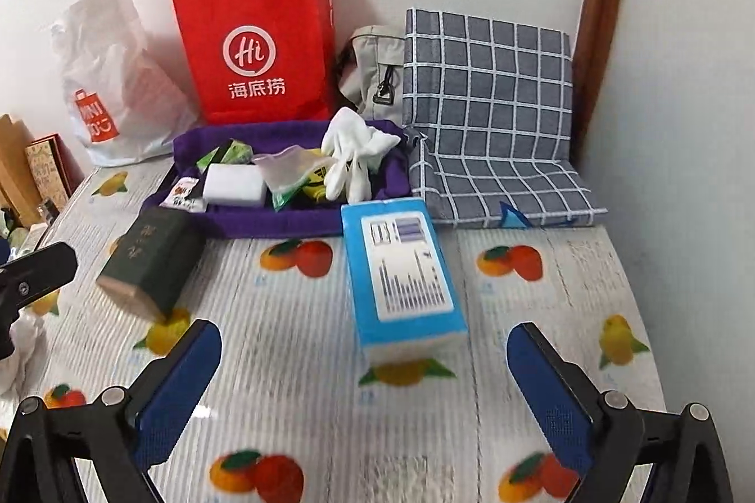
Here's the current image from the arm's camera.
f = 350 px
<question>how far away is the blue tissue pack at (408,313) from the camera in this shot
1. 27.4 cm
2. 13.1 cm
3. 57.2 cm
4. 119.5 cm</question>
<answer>1.</answer>
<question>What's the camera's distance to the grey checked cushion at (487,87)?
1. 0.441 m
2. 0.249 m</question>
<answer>1.</answer>
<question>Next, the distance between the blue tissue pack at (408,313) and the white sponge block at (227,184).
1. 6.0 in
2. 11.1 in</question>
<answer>2.</answer>
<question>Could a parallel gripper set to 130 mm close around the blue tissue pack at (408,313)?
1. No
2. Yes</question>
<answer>2.</answer>
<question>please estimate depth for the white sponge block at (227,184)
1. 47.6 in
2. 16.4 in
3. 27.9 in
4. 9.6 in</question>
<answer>2.</answer>
